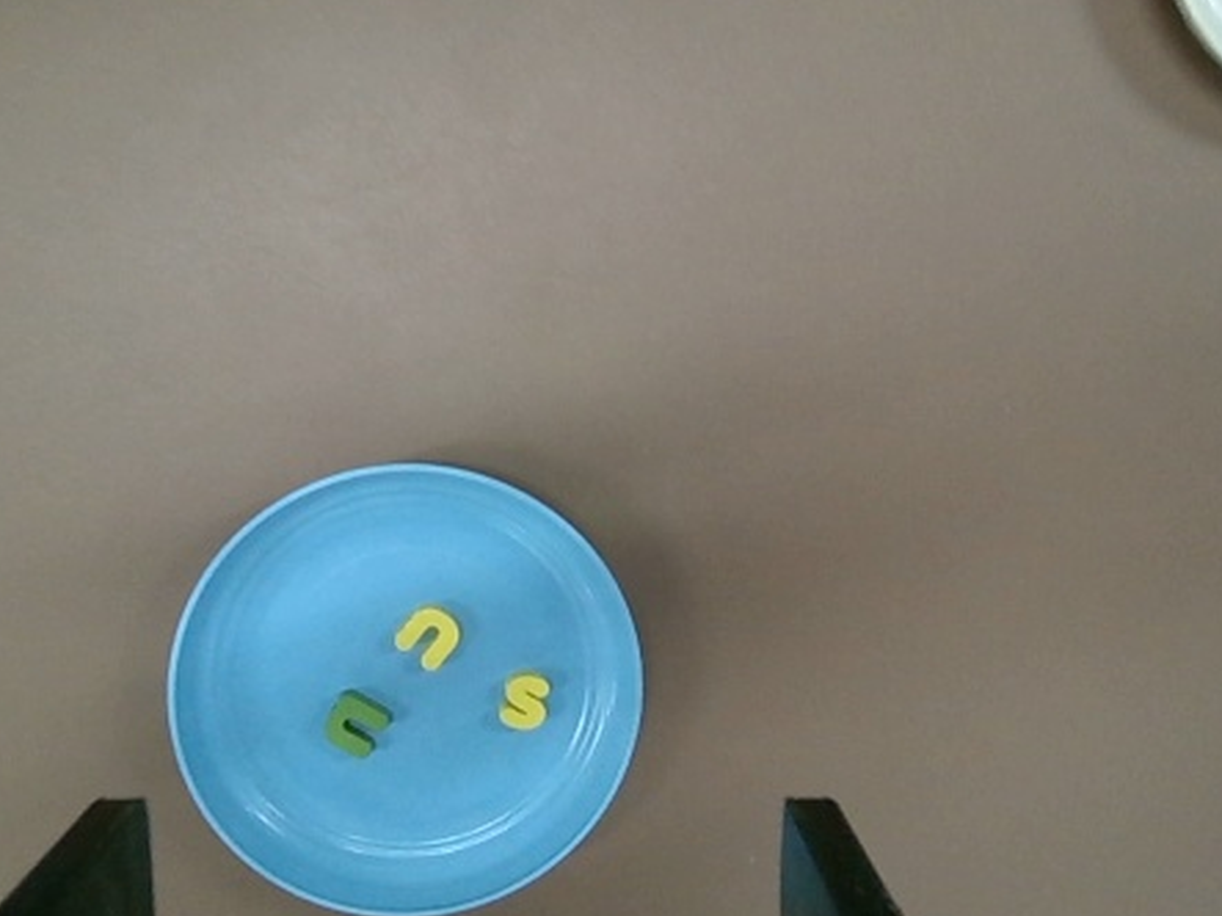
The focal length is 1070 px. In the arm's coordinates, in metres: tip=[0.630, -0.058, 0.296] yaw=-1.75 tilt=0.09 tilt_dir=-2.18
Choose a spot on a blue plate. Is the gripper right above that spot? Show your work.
Blue plate: pixel (279, 804)
Going straight down, the gripper lands at: (456, 481)
Error right in the picture ≈ -0.081 m
Error up in the picture ≈ -0.141 m
Picture right, in the arm's axes = (cos(yaw), sin(yaw)) = (cos(-1.75), sin(-1.75)) = (-0.178, -0.984)
Picture up, in the arm's axes = (-sin(yaw), cos(yaw)) = (0.984, -0.178)
Move = error right × picture right + error up × picture up = -0.081 × (-0.178, -0.984) + (-0.141) × (0.984, -0.178) = (-0.124, 0.105) m
Target = tip + move = (0.630, -0.058) + (-0.124, 0.105) = (0.506, 0.047) m
Distance to move = √((-0.124)² + 0.105²) = 0.162 m
Lined up (within 0.02 m)? 0.162 ≥ 0.02, so no
